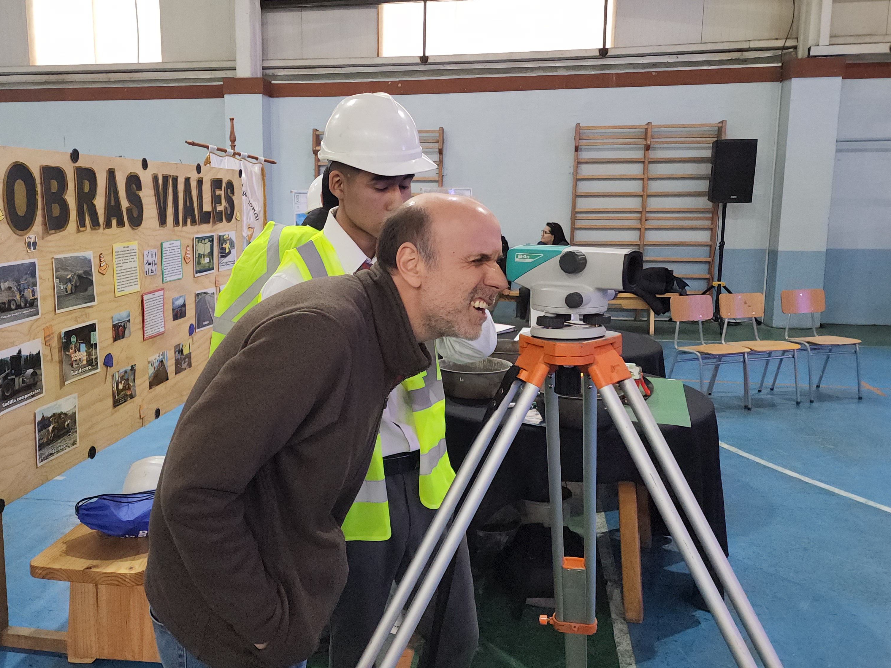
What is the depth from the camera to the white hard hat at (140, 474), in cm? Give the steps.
Edge pixels: (121, 492), (164, 456)
True span parallel to the image plane ≈ 22.0 cm
Apparent span = √((164 − 121)² + (492 − 456)²) = 56 px
Focal length ≈ 750 px
Distance = focal length × true span ÷ apparent span = 750 × 22.0 ÷ 56 = 294.6 cm
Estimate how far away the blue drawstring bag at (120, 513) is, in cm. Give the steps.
Edge pixels: (75, 513), (151, 507)
True span parallel to the image plane ≈ 27.2 cm
Apparent span = √((151 − 75)² + (513 − 507)²) = 76 px
Distance = focal length × true span ÷ apparent span = 750 × 27.2 ÷ 76 = 268.4 cm
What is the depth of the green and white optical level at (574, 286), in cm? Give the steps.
Edge pixels: (506, 270), (642, 269)
True span parallel to the image plane ≈ 28.7 cm
Apparent span = √((642 − 506)² + (270 − 269)²) = 136 px
Distance = focal length × true span ÷ apparent span = 750 × 28.7 ÷ 136 = 158.3 cm
